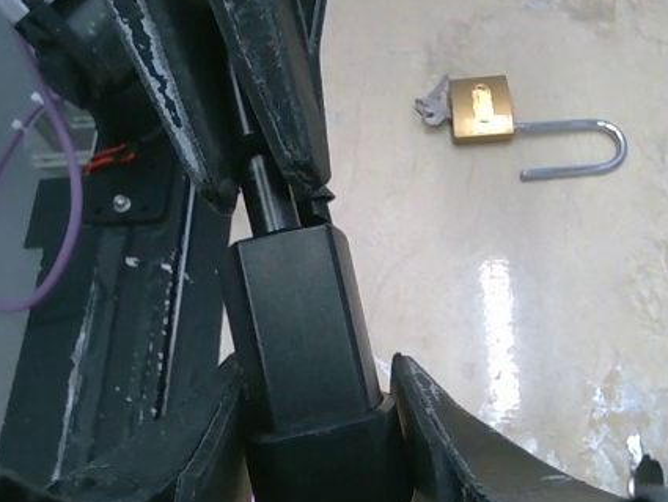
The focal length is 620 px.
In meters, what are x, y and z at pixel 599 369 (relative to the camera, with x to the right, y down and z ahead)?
(0.171, 0.076, 0.392)

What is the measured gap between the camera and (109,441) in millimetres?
409

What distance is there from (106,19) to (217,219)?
6.21 inches

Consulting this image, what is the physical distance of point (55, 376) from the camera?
43.3 centimetres

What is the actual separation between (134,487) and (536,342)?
0.372 meters

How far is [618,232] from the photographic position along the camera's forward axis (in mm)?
435

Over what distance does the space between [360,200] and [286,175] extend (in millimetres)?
379

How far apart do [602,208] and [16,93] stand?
1.679 ft

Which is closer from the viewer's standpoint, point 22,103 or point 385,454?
point 385,454

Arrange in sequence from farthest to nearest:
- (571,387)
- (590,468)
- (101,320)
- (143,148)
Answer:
(143,148)
(101,320)
(571,387)
(590,468)

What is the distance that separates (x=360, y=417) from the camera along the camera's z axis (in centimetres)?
10.8

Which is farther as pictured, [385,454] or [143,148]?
[143,148]

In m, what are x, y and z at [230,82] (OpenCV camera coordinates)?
(-0.017, -0.027, 0.102)

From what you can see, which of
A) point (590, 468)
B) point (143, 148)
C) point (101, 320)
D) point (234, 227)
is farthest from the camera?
point (143, 148)

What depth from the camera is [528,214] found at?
1.479 ft

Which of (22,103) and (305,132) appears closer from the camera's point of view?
(305,132)

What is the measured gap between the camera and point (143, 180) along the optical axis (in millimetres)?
500

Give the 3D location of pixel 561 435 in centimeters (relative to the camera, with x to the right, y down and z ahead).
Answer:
(14.2, 11.4, 37.6)

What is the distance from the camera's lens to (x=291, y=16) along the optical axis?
98 mm

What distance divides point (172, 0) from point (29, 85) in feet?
1.820

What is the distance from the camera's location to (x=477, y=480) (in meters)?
0.073

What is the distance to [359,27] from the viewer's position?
1.834ft

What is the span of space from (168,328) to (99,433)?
0.282 ft
